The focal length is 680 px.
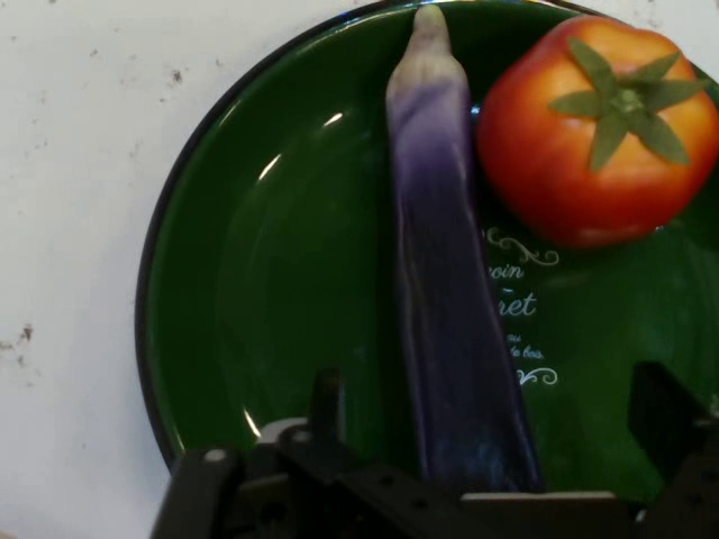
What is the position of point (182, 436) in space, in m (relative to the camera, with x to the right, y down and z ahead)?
(-0.055, 0.052, 0.212)

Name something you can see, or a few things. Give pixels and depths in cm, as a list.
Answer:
- red tomato (590, 139): 20.3 cm
- dark green plate (271, 292): 24.9 cm
- long purple eggplant (449, 316): 21.4 cm

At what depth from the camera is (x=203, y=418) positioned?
22.2 centimetres

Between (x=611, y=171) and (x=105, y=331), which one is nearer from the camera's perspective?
(x=611, y=171)

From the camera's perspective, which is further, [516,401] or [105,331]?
[105,331]

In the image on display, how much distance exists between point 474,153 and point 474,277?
0.155 feet

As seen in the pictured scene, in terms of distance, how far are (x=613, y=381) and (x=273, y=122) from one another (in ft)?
0.508

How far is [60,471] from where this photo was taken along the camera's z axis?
237mm

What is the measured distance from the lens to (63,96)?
10.83 inches

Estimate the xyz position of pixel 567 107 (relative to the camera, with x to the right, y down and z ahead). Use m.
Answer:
(0.063, -0.049, 0.206)

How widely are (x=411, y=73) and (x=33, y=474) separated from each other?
0.630 ft

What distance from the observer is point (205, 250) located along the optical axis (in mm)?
241

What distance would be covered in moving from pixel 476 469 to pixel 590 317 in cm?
8.2

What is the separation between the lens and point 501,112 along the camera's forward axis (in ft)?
0.726

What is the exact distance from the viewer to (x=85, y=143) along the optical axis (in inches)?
10.62

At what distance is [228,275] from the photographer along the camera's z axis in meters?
0.247

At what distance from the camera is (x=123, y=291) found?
0.832ft

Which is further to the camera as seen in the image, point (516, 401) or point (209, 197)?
point (209, 197)
